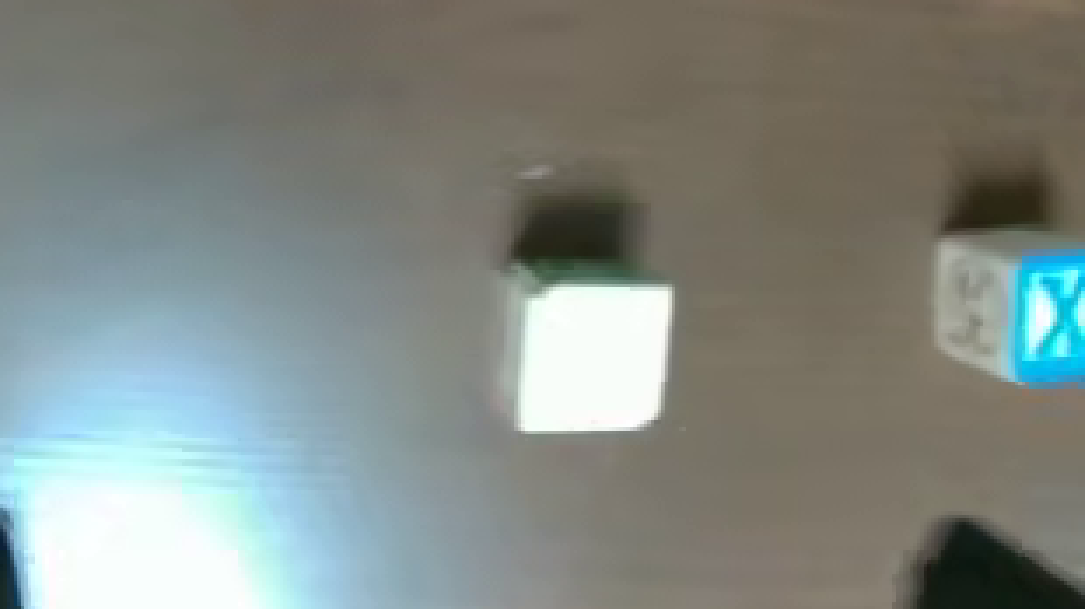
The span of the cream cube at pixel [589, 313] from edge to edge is 1.4 in.
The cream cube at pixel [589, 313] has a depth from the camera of 9.7 in.
